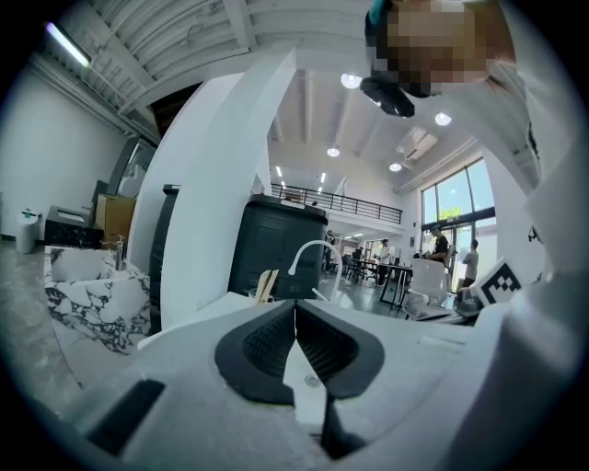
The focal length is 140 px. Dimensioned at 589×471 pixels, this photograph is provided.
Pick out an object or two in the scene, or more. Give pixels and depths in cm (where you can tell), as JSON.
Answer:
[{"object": "faucet", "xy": [340, 265], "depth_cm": 52.3}, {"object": "marble-patterned counter", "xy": [93, 304]}]

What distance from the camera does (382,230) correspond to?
218.66 inches

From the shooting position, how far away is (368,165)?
551.5 centimetres

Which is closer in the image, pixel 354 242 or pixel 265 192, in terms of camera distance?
pixel 265 192

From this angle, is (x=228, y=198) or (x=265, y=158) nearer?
(x=228, y=198)

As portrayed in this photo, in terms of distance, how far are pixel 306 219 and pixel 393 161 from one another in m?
6.495

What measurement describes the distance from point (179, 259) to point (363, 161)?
703.3 centimetres

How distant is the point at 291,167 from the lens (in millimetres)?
5694

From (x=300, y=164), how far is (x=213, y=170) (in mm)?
5834

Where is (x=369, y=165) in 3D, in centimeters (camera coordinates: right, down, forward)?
(341.6, -304.5, 551.3)

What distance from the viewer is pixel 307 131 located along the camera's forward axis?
16.131 feet

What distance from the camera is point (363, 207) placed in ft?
18.644

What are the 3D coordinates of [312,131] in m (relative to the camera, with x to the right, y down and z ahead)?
(0.754, -4.191, 4.999)

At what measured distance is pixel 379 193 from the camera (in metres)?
5.601

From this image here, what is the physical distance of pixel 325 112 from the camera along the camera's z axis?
13.310 feet

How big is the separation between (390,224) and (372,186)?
6.312 feet

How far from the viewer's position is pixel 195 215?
0.466 meters

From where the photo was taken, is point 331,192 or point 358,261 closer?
point 358,261
